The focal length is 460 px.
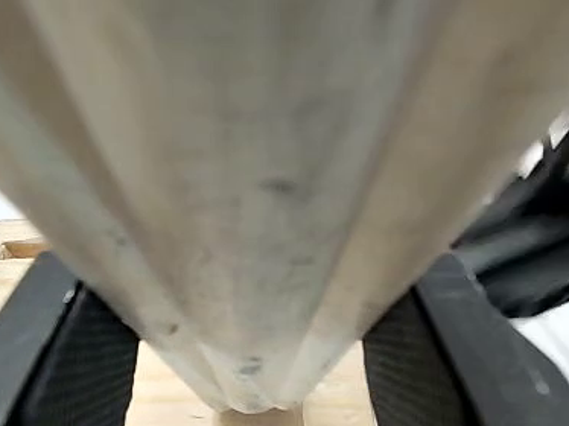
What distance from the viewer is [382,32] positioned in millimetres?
38

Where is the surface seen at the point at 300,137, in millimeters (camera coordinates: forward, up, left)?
(45, 7, -1)

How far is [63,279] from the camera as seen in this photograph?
0.065 meters

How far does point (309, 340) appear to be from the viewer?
0.252 ft

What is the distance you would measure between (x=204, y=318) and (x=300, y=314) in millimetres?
14

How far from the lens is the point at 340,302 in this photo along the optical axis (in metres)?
0.068

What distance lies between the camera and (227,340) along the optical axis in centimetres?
7.3

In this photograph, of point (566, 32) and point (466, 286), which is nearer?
point (566, 32)

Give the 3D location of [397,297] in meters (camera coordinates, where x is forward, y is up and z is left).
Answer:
(0.069, -0.012, -0.016)

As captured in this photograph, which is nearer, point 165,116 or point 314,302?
point 165,116

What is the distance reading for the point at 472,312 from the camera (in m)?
0.064

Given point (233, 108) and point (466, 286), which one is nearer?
point (233, 108)

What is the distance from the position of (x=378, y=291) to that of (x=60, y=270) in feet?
0.153

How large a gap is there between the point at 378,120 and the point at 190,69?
0.061ft

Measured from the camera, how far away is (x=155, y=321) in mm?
70

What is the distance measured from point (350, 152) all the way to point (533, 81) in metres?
0.017

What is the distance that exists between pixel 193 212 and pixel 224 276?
0.48 inches

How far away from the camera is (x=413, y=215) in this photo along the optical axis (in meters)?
0.056

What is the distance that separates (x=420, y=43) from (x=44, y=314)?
0.056 meters

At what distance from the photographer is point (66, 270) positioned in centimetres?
6.6

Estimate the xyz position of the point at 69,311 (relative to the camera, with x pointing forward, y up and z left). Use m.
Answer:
(0.061, -0.014, 0.030)
